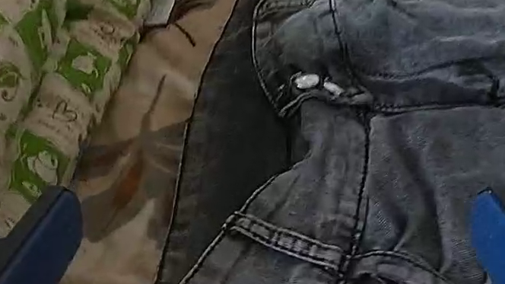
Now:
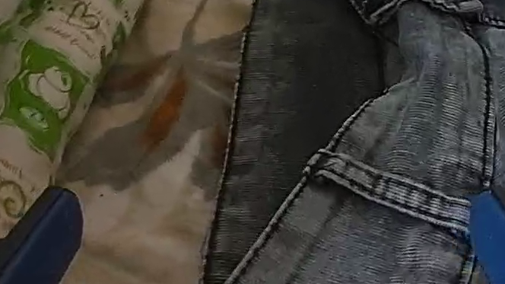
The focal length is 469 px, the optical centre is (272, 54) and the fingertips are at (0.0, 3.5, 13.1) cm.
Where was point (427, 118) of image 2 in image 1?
[311, 189]
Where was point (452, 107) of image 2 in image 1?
[332, 180]
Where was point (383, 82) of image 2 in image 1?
[289, 160]
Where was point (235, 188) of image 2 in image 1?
[176, 239]
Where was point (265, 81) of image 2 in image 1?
[200, 161]
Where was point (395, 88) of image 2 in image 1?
[296, 165]
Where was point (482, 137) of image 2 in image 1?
[356, 201]
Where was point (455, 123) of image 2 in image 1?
[334, 192]
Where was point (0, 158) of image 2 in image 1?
[9, 217]
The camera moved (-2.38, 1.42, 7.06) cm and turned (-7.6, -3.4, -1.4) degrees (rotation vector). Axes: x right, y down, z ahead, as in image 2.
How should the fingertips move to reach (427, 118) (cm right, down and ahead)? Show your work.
Match in image 1: (311, 189)
Lens distortion: small
With the camera's turn undone = (311, 189) rotated by (7.6, 3.4, 1.4) degrees = (335, 126)
Parallax in x = 335 - 427 = -92 px
Pixels from centre = 335 - 272 = 63 px
Depth = (focal length · move right - pixels from centre · move ahead) / parallax = (469 · (-2.38) - 63 · 7.06) / (-92) = (-1116.22 - 444.78) / (-92) = -1561 / (-92) = 17.0 cm
Right of the camera ≈ 5.9 cm
Down from the camera ≈ 2.4 cm
Offset = (right, down, depth) - fingertips = (5.9, 2.4, 17.0) - (0.0, 3.5, 13.1) = (5.9, -1.1, 3.9) cm
Is that point where the fingertips would close? no
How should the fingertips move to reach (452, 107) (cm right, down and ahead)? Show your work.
Match in image 1: (332, 180)
Lens distortion: too large to triangulate
Estimated depth ≈ 16.2 cm
Right of the camera ≈ 6.6 cm
Down from the camera ≈ 2.0 cm
Offset = (right, down, depth) - fingertips = (6.6, 2.0, 16.2) - (0.0, 3.5, 13.1) = (6.6, -1.5, 3.1) cm
Is that point where the fingertips would close? no
